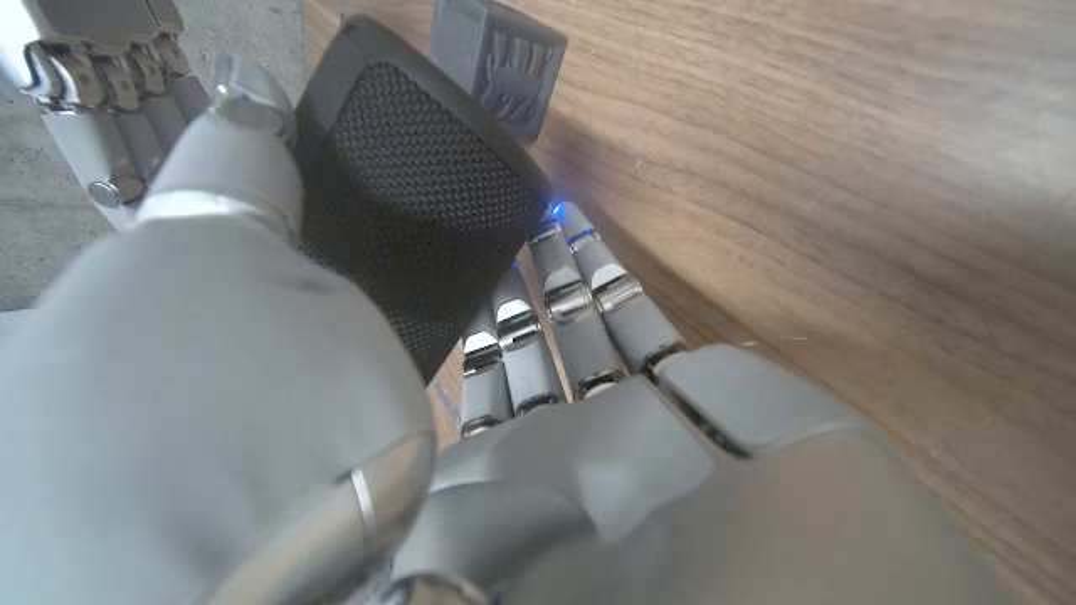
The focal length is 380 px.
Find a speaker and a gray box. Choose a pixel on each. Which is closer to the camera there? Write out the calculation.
Speaker: at (406, 209), depth ≈ 10.1 cm
Gray box: at (500, 59), depth ≈ 19.6 cm
Depths: 10.1 < 19.6
Closer to the camera: speaker
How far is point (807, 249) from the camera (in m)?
0.139
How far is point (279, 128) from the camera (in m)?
0.083
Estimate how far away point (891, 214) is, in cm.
12.0
